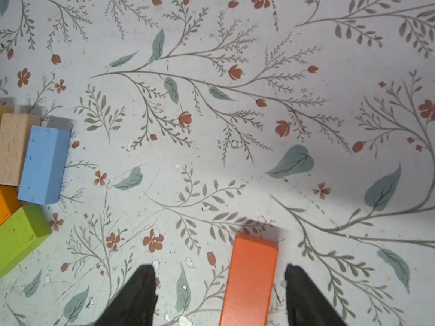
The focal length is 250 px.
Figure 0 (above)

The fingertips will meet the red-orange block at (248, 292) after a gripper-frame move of 0.020 metres right, 0.072 metres down and 0.042 metres forward.
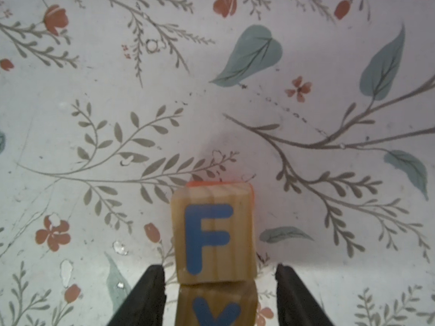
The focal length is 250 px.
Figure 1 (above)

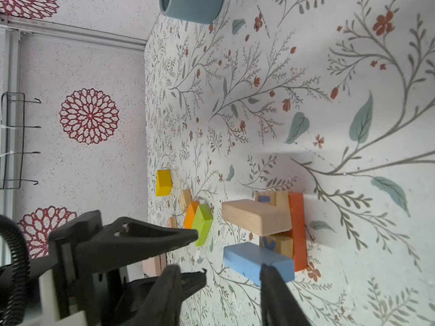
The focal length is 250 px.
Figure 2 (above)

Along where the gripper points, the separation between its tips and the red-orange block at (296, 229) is 0.095 metres.
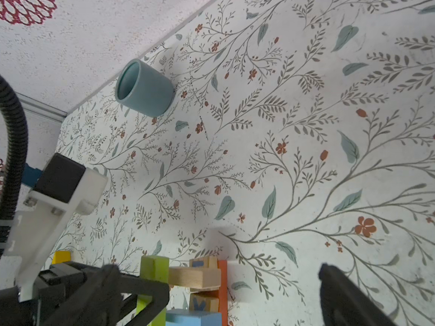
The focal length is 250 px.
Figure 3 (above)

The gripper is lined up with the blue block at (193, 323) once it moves 0.022 metres left and 0.146 metres down.
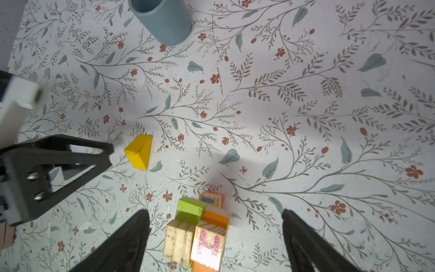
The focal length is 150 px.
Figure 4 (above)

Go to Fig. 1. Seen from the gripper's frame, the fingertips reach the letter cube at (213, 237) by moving 0.001 metres left, 0.018 metres up and 0.003 metres forward.
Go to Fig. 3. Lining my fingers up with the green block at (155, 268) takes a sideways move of 0.058 metres left.
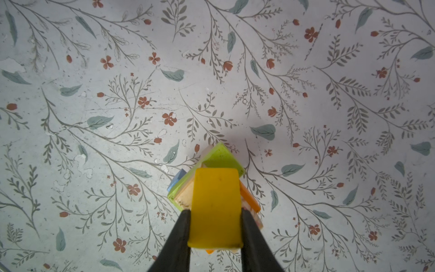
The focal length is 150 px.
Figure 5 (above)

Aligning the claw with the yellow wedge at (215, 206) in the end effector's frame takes 0.001 metres right and 0.011 metres up.
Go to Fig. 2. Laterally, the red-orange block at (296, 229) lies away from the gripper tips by 0.067 metres right.
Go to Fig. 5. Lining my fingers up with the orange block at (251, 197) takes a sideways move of 0.030 metres right.
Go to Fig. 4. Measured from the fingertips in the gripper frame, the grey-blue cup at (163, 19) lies 0.077 metres left, 0.127 metres up and 0.213 metres forward.
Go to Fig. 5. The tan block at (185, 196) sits 0.026 metres from the gripper's fingertips.
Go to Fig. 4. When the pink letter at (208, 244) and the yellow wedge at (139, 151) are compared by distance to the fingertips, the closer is the pink letter.
